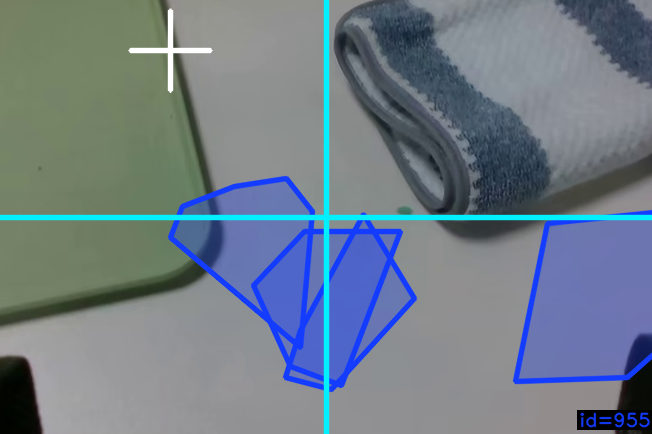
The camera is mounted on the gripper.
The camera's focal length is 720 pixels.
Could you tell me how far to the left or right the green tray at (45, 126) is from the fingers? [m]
left: 0.147 m
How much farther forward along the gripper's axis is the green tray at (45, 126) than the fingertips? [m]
around 0.300 m
